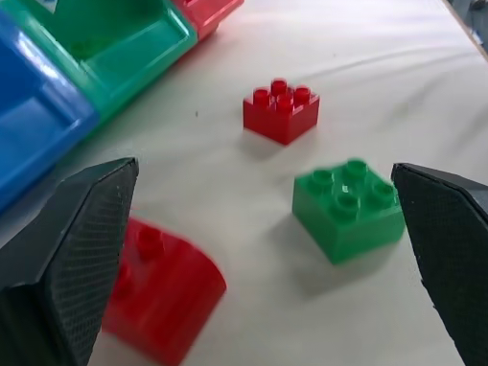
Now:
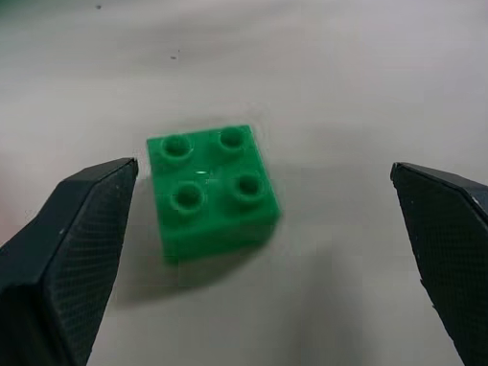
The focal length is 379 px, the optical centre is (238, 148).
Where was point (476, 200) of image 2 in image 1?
on the gripper
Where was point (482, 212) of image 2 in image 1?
on the gripper
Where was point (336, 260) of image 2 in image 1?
hidden
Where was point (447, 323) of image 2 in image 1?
on the gripper
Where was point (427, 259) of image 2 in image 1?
on the gripper
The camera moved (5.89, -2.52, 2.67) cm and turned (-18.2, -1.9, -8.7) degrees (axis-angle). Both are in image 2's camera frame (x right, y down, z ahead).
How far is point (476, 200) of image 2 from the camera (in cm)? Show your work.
Same point in image 1: it moves with the camera, so can't triangulate
Depth ≈ 7.0 cm
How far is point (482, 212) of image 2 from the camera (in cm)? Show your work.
Same point in image 1: it moves with the camera, so can't triangulate
Depth ≈ 6.7 cm
